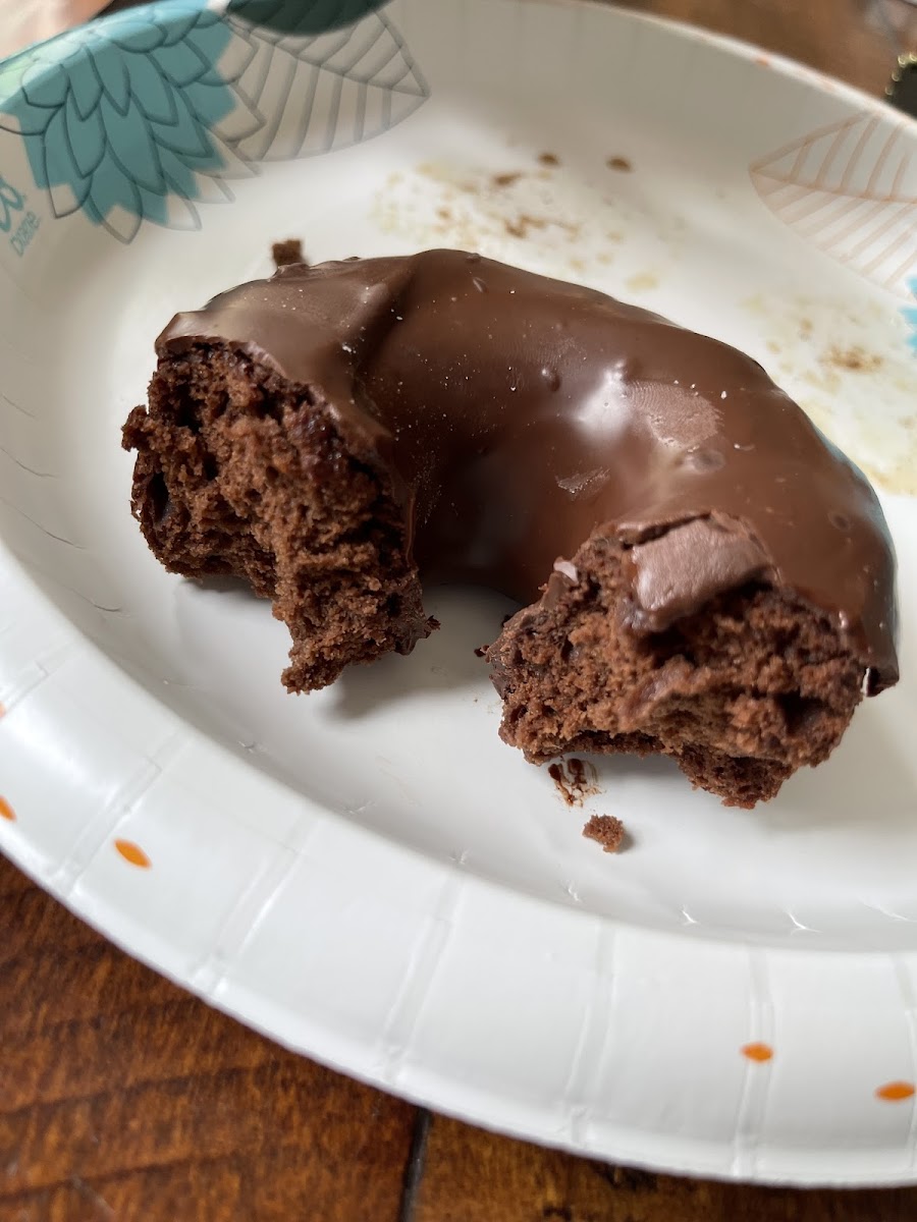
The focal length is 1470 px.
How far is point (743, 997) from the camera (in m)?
0.127
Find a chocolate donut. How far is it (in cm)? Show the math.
Pixel: (527, 507)
Edges: (160, 367), (894, 648)
Size in pixels = sqrt((894 - 160)**2 + (648 - 367)**2) = 786 px
True size ~ 7.7 cm
Distance = focal length * true size / size in pixels = 1470 * 7.7 / 786 = 14.4 cm
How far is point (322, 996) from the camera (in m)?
0.123
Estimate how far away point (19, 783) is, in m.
0.129
